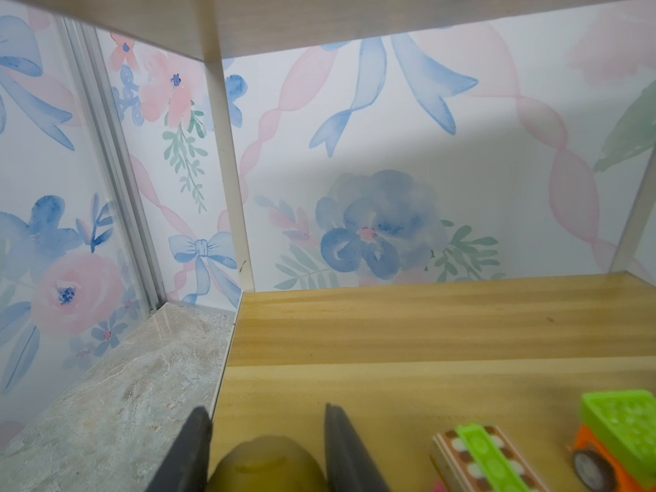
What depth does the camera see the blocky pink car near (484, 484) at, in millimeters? 107 mm
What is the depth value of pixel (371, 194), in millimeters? 402 mm
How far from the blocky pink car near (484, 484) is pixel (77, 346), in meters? 0.541 m
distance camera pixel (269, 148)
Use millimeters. 407 mm
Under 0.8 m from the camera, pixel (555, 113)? yep
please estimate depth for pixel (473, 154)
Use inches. 14.3 in
